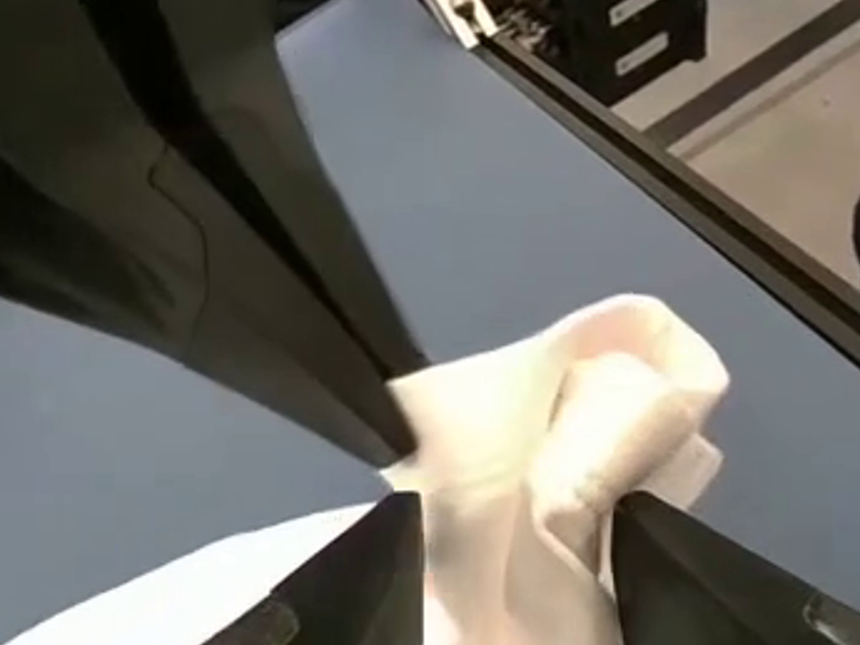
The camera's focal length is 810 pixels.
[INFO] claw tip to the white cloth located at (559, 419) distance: 19 mm
